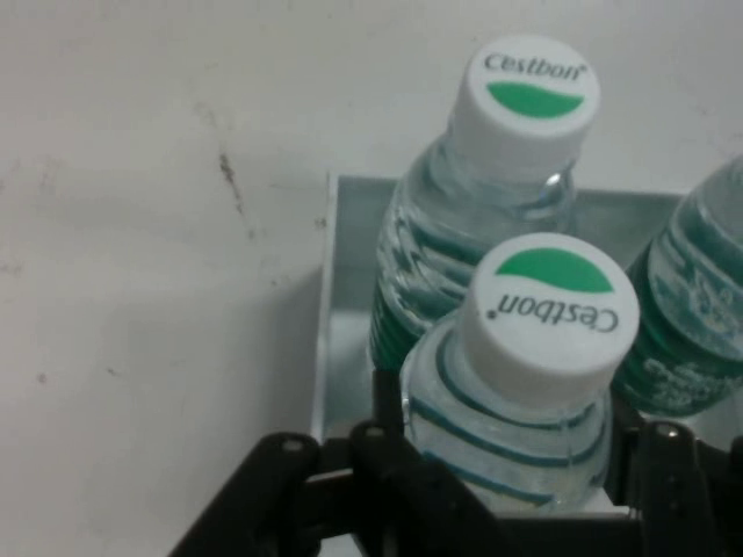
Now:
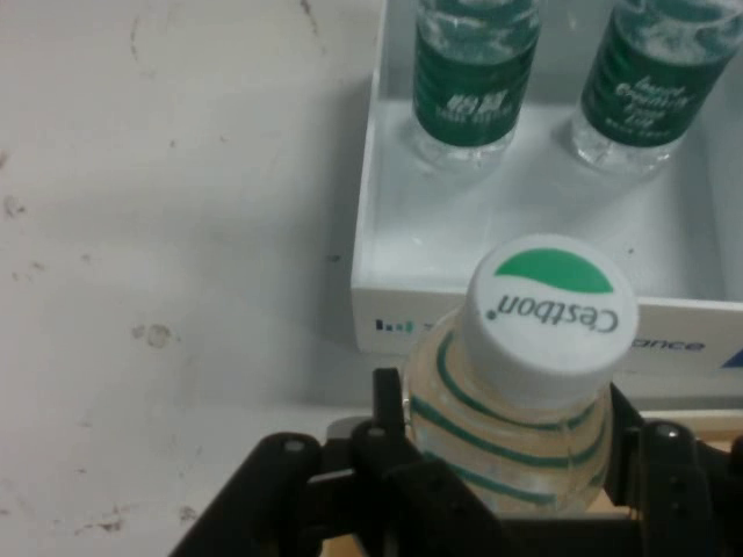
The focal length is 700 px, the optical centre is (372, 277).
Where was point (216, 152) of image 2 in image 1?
[107, 388]
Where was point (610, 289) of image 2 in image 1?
moved
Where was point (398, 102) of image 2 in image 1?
[352, 315]
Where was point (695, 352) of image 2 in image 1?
out of view
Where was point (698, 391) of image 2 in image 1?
out of view
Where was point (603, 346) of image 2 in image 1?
moved
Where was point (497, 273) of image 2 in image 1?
moved
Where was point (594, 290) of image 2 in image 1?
moved
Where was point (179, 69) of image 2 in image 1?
[62, 262]
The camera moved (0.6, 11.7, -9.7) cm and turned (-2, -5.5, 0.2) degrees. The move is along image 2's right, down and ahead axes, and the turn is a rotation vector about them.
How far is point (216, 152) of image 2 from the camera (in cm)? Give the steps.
In image 1: (107, 388)
Lens distortion: small
Without the rotation = (107, 388) rotated by (2, 5.5, -0.2) degrees = (183, 361)
Disparity in y = 361 - 152 = 209 px
Pixels from centre = 361 - 277 = 84 px
Depth = (focal length · move down - pixels from centre · move ahead) / disparity = (700 · 11.7 - 84 · (-9.7)) / 209 = (8190 - (-814.8)) / 209 = 9004.8 / 209 = 43.1 cm
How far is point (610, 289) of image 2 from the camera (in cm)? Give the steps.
In image 1: it moved, so can't triangulate
Depth ≈ 13.9 cm
